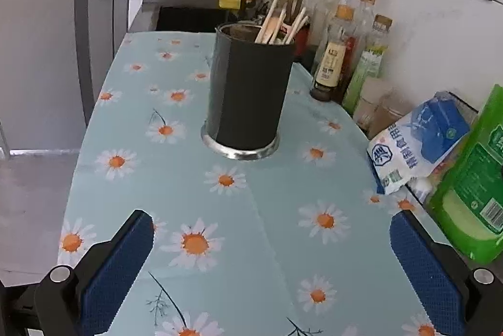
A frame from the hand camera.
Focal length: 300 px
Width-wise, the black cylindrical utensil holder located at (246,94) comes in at 10.0 cm.
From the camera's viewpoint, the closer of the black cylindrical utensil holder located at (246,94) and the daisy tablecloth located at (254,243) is the daisy tablecloth.
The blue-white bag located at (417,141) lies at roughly 41.6 cm from the camera.
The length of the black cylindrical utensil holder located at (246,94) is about 19.4 cm.
